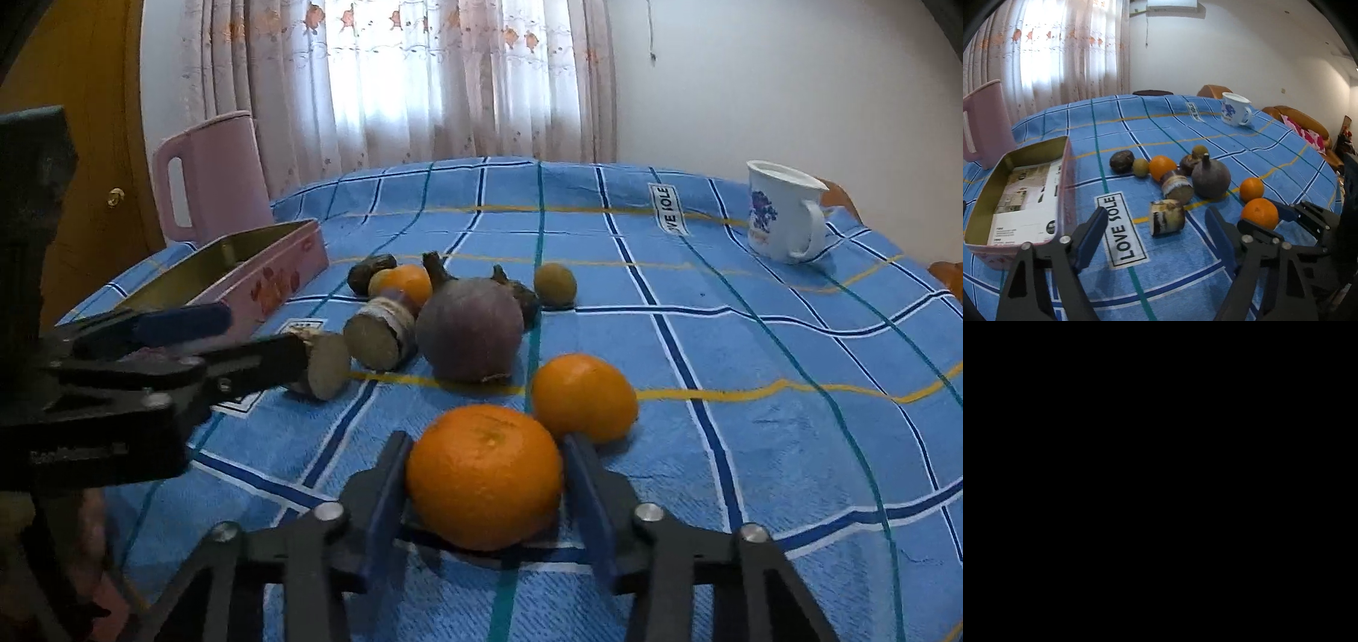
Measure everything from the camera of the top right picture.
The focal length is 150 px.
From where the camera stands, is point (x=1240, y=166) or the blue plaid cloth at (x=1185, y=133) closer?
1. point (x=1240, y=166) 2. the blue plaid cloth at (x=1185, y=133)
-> 1. point (x=1240, y=166)
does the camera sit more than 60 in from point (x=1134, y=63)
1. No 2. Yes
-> 2. Yes
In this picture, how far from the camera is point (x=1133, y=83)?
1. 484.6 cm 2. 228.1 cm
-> 2. 228.1 cm
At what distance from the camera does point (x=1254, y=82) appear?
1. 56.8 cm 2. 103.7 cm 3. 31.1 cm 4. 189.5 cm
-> 4. 189.5 cm
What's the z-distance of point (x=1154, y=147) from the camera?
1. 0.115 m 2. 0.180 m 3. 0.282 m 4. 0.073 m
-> 3. 0.282 m
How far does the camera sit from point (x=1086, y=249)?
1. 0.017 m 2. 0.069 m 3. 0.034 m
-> 2. 0.069 m
